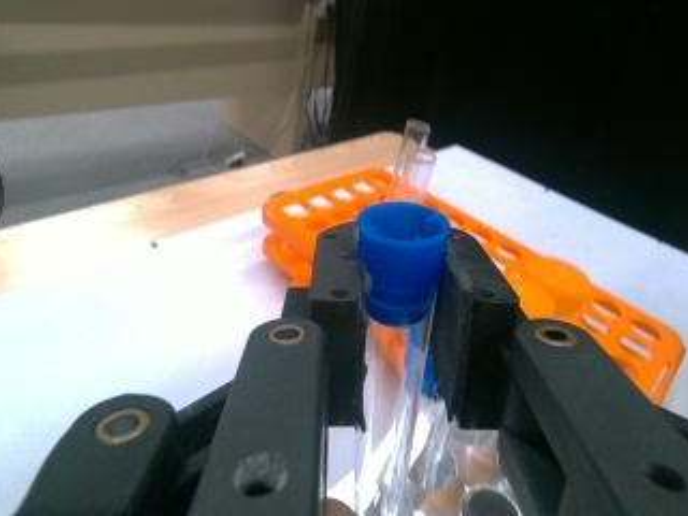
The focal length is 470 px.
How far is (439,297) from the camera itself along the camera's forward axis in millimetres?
98

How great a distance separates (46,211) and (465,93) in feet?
4.311

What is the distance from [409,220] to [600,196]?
110.0 centimetres

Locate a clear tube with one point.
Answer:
[403,263]

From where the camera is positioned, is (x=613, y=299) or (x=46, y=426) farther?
(x=613, y=299)

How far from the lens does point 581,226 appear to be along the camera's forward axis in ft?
1.498

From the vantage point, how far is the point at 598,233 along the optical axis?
45.1cm

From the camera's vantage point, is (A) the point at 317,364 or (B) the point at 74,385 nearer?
(A) the point at 317,364

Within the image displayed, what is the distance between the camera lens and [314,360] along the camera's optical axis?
0.067 meters

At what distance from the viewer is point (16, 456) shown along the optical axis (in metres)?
0.201

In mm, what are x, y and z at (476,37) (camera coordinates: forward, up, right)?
(1199, 568, 341)

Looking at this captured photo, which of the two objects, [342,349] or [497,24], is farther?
[497,24]

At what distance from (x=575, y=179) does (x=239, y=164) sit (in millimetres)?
1279

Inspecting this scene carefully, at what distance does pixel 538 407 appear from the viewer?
64 mm

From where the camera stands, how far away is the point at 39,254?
33.8 centimetres

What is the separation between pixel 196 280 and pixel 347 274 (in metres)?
0.243

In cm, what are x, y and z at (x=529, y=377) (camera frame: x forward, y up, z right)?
(6.7, -1.7, 2.7)

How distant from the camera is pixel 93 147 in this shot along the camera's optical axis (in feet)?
6.092
